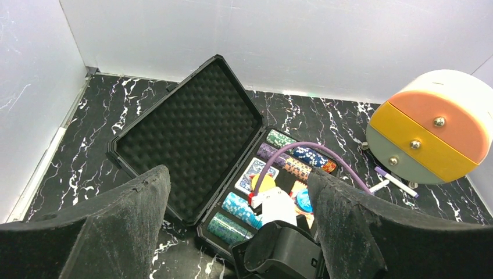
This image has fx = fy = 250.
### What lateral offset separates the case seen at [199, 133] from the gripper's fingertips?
left 0.087 m

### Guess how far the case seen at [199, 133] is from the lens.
0.533 m

